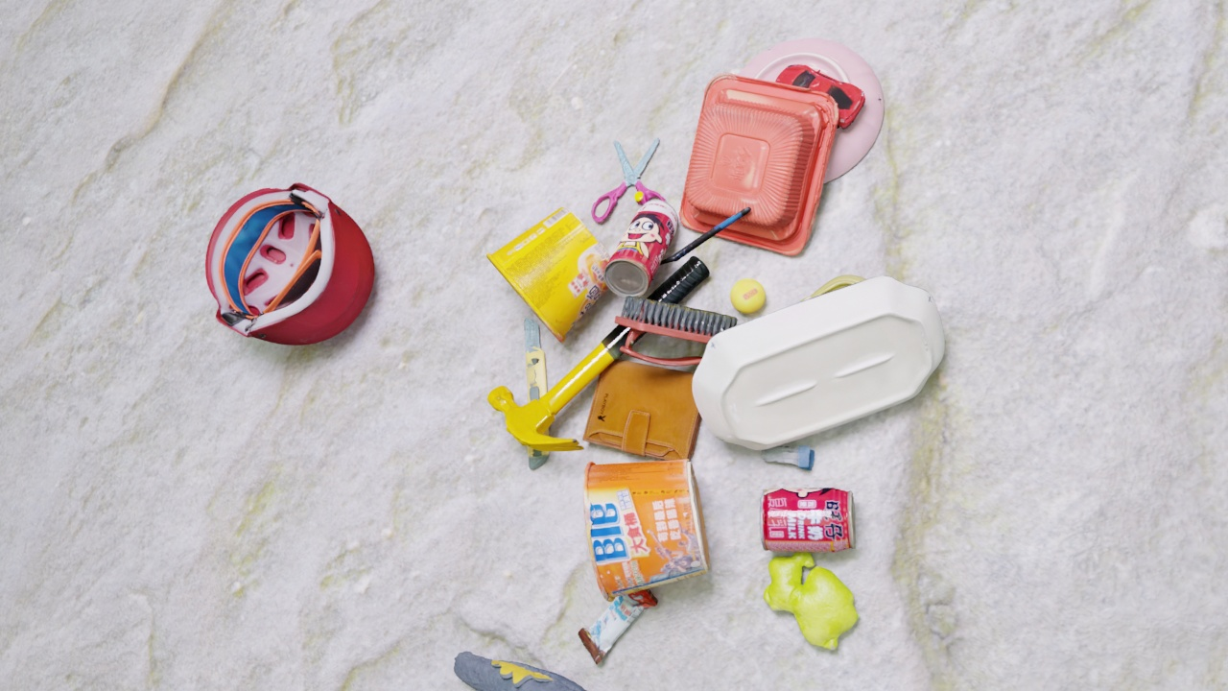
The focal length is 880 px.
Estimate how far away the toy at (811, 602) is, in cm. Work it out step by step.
Edges: (771, 559), (848, 630)
True size across the view ≈ 11.0 cm
Size in the image = sqrt((848 - 771)^2 + (630 - 559)^2) = 105 px
Distance = focal length * true size / size in the image = 880 * 11.0 / 105 = 92.2 cm
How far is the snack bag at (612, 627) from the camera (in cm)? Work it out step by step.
Edges: (650, 590), (588, 652)
True size across the view ≈ 9.8 cm
Size in the image = sqrt((650 - 588)^2 + (652 - 590)^2) = 88 px
Distance = focal length * true size / size in the image = 880 * 9.8 / 88 = 98.0 cm
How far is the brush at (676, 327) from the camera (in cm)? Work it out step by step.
Edges: (623, 302), (736, 325)
True size across the view ≈ 12.8 cm
Size in the image = sqrt((736 - 623)^2 + (325 - 302)^2) = 115 px
Distance = focal length * true size / size in the image = 880 * 12.8 / 115 = 97.9 cm
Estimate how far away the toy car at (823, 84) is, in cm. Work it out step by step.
Edges: (787, 66), (856, 118)
True size across the view ≈ 9.7 cm
Size in the image = sqrt((856 - 787)^2 + (118 - 66)^2) = 86 px
Distance = focal length * true size / size in the image = 880 * 9.7 / 86 = 99.3 cm
